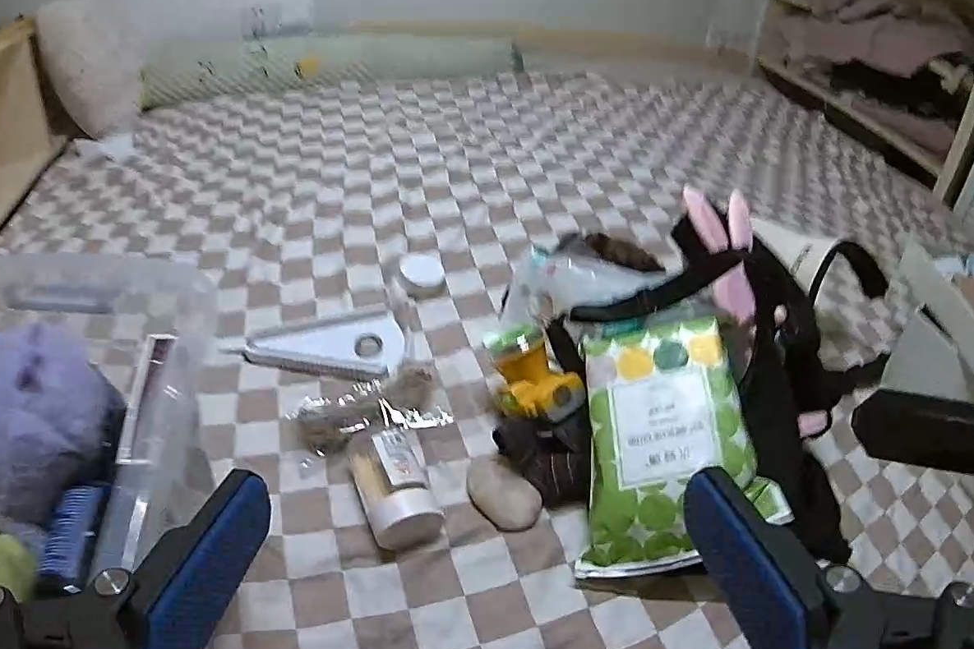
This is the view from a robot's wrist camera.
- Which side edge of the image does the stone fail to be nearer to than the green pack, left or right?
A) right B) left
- A) right
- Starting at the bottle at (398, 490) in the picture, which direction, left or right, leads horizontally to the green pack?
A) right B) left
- A) right
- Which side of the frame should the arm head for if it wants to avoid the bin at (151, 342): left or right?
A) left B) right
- B) right
